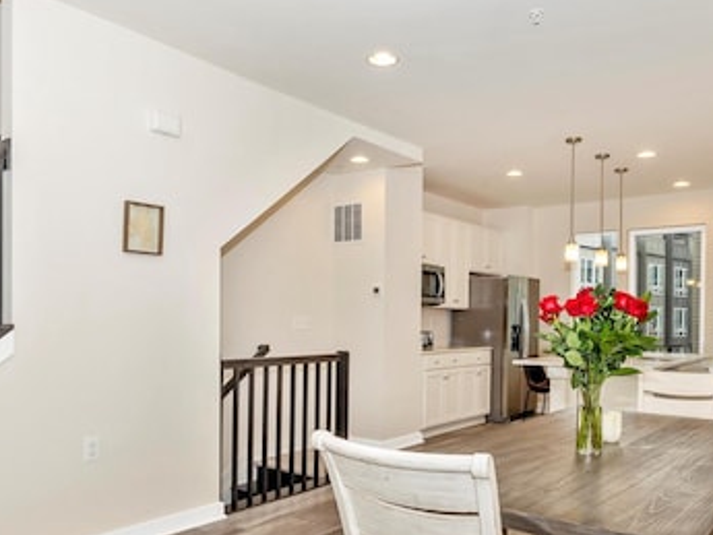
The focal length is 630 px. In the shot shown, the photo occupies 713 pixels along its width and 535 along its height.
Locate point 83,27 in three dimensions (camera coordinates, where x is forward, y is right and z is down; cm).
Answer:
(330, -132, -114)

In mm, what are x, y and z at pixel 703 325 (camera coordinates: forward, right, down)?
(6660, 3733, 636)

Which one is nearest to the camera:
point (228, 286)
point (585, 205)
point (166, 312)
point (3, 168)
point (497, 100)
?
point (3, 168)

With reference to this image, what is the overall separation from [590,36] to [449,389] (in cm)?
398

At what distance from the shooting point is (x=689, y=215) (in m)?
6.86

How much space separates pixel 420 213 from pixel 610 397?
93.6 inches

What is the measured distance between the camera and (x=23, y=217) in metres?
3.01

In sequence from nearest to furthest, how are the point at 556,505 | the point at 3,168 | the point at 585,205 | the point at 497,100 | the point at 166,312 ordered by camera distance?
the point at 556,505 → the point at 3,168 → the point at 166,312 → the point at 497,100 → the point at 585,205

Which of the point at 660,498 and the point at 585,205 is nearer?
the point at 660,498

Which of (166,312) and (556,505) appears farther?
(166,312)

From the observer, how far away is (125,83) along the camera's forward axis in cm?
343

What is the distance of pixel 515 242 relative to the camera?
7973mm

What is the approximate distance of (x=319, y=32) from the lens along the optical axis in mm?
3360

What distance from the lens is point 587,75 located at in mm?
3797

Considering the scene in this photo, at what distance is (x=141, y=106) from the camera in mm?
3494

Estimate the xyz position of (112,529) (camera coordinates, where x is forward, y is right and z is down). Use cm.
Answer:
(319, -126, 136)

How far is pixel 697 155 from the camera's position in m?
5.48

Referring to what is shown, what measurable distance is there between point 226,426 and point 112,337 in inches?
79.5

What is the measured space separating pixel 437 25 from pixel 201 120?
1424mm

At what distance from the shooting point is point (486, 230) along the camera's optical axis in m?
7.63

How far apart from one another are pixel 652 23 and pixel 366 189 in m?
2.93

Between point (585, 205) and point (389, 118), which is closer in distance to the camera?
point (389, 118)

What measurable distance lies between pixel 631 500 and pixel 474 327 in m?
5.66
